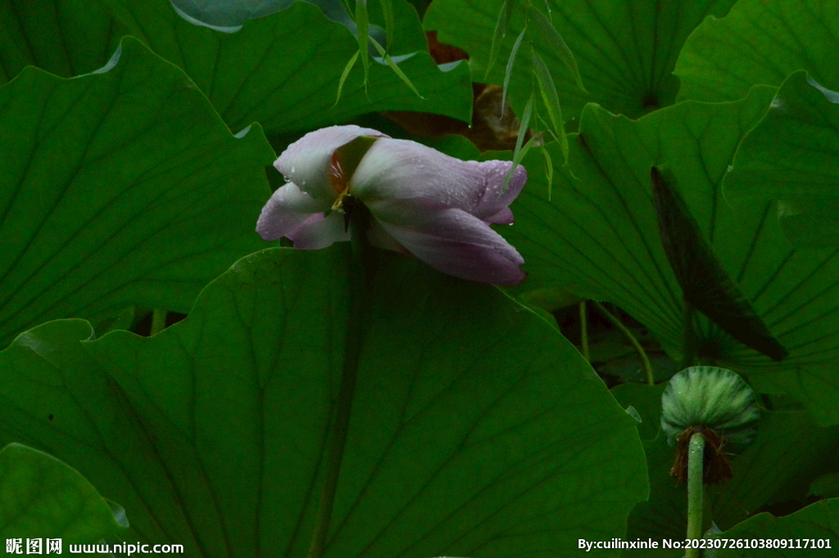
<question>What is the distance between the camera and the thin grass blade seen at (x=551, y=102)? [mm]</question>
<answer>779 mm.</answer>
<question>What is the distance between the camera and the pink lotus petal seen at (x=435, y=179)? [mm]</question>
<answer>795 mm.</answer>
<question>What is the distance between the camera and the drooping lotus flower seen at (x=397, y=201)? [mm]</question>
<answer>791 mm.</answer>
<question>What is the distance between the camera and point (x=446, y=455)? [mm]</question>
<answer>893 mm.</answer>
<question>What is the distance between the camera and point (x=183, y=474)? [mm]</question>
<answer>882 mm.</answer>
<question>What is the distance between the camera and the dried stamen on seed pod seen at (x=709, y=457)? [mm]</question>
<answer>976 mm.</answer>
